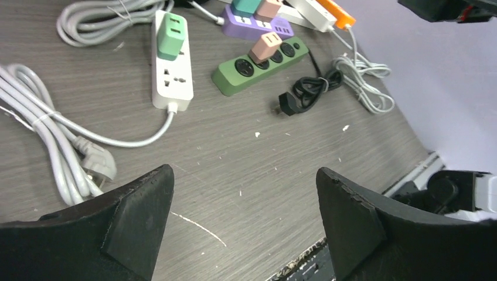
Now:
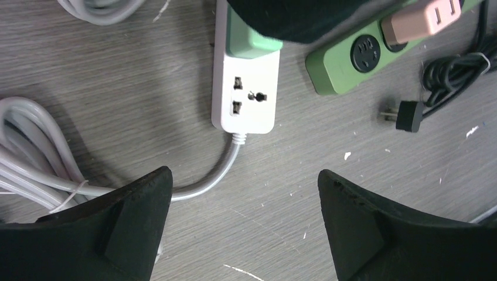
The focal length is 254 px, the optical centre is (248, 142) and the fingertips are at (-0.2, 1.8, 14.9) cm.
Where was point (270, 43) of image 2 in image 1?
[178, 34]
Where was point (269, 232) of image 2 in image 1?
[209, 186]
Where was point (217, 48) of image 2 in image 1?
[152, 62]
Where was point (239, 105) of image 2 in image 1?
[168, 82]
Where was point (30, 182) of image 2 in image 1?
[24, 97]
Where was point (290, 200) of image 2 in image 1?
[221, 162]
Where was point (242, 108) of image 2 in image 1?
[170, 84]
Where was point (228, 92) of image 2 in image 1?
[160, 76]
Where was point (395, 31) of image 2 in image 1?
[255, 53]
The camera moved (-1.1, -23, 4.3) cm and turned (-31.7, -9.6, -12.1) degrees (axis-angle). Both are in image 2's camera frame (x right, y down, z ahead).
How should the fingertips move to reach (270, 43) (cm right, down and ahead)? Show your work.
Match in image 1: (178, 34)
Lens distortion: small
Corrected for the turn = (178, 34) rotated by (31.7, 9.6, 12.1) degrees = (253, -225)
Disparity in y = -225 - 43 = -268 px
Pixels from centre = -225 - 142 = -367 px
Depth = (focal length * move down - pixels from centre * move ahead) / disparity = (254 * (-23) - (-367) * 4.3) / (-268) = (-5842 - (-1578.1)) / (-268) = -4263.9 / (-268) = 15.9 cm
Right of the camera = (x - centre x) * depth / focal length = (270 - 248) * 15.9 / 254 = 1.4 cm
Down from the camera = (y - centre y) * depth / focal length = (43 - 142) * 15.9 / 254 = -6.2 cm
Offset = (right, down, depth) - fingertips = (1.4, -6.2, 15.9) - (-0.2, 1.8, 14.9) = (1.6, -8.0, 1.0) cm
Would the fingertips close on that exact spot? no
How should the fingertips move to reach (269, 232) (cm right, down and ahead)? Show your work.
Match in image 1: (209, 186)
Lens distortion: small
Corrected for the turn = (209, 186) rotated by (31.7, 9.6, 12.1) degrees = (258, 36)
Disparity in y = 36 - 232 = -196 px
Pixels from centre = 36 - 142 = -106 px
Depth = (focal length * move down - pixels from centre * move ahead) / disparity = (254 * (-23) - (-106) * 4.3) / (-196) = (-5842 - (-455.8)) / (-196) = -5386.2 / (-196) = 27.5 cm
Right of the camera = (x - centre x) * depth / focal length = (269 - 248) * 27.5 / 254 = 2.3 cm
Down from the camera = (y - centre y) * depth / focal length = (232 - 142) * 27.5 / 254 = 9.7 cm
Offset = (right, down, depth) - fingertips = (2.3, 9.7, 27.5) - (-0.2, 1.8, 14.9) = (2.5, 7.9, 12.6) cm
Would the fingertips close on that exact spot? no
